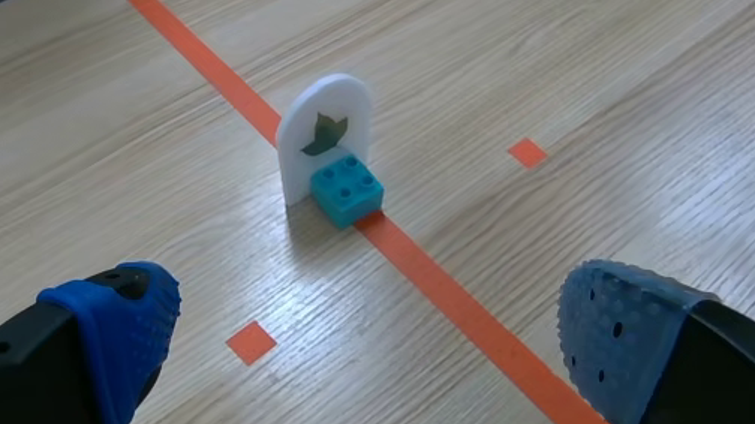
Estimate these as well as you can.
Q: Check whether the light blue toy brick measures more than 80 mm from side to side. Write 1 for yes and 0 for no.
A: 0
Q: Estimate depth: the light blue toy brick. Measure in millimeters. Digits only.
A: 343
